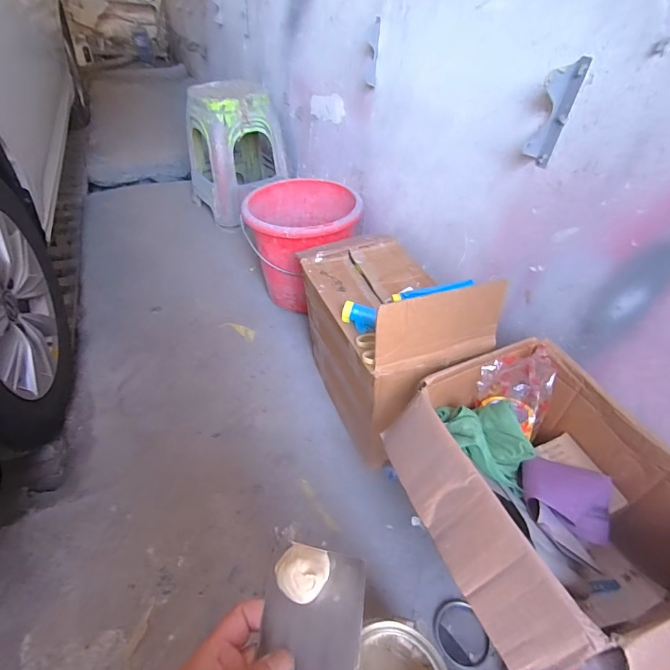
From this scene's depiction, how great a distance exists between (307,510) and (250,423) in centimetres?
27.4

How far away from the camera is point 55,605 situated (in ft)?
2.353

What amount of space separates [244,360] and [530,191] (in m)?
0.869

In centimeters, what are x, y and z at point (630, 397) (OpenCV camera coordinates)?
(50.1, 10.5, 68.0)

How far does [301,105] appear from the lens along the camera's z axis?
174.8cm

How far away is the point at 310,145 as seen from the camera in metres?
1.717

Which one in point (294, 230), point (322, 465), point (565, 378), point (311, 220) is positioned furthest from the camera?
point (311, 220)

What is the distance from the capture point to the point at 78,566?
30.48 inches

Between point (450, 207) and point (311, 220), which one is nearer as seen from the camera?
point (450, 207)

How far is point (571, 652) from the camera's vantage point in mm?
446

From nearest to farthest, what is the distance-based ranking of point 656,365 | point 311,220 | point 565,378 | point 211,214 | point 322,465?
point 656,365, point 565,378, point 322,465, point 311,220, point 211,214

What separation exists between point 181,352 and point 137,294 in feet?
1.278

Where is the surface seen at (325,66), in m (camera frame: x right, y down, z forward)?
(-0.037, -1.001, 1.497)

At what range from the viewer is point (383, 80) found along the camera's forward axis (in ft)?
3.772

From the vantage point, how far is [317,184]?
1421 millimetres

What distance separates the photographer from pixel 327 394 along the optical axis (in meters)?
1.112

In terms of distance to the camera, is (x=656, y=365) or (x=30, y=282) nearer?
(x=656, y=365)

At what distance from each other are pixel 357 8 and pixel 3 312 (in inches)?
49.05

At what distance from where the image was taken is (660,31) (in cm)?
53.5

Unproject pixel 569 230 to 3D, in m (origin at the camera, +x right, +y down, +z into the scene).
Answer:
(0.422, -0.188, 0.721)

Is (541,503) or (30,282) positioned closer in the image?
(541,503)

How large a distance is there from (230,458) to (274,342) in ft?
1.407

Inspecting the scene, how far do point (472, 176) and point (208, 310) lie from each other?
96.5cm
